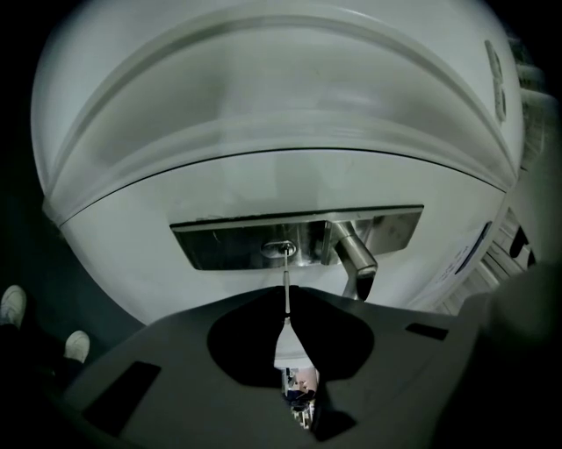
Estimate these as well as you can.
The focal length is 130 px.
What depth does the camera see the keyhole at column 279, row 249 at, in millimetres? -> ~141 millimetres
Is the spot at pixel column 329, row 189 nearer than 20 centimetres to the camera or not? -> yes
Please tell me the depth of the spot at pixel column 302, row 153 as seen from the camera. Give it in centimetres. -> ~10.2 centimetres
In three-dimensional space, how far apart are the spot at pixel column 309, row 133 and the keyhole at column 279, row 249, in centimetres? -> ~11.4 centimetres
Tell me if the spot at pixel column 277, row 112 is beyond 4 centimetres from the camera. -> yes
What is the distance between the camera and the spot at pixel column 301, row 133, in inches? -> ~3.7 inches
